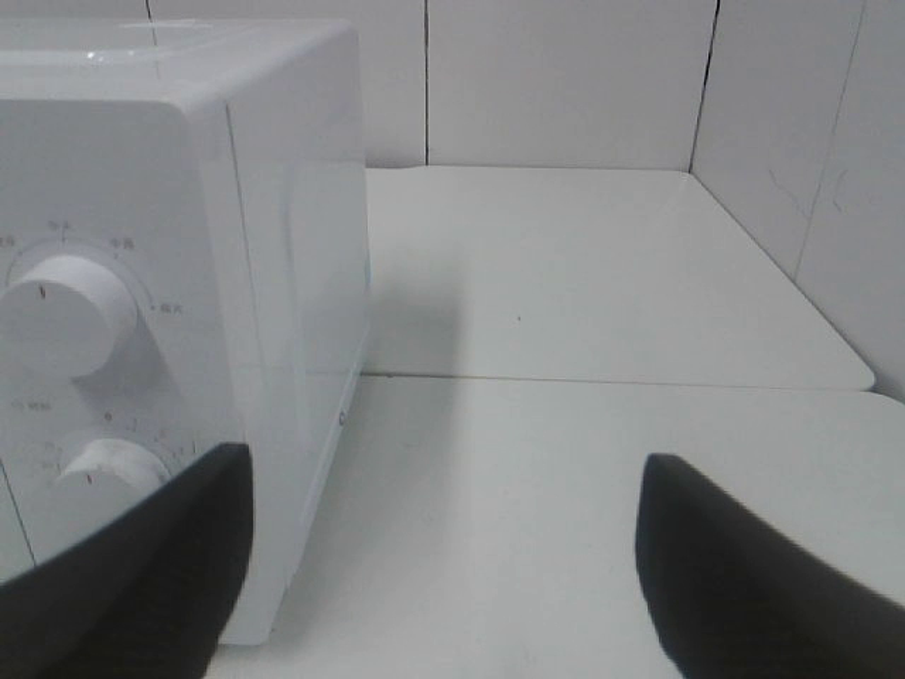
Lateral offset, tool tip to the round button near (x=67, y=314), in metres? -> Left: 0.110 m
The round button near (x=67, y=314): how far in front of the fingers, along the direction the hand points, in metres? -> Around 0.094 m
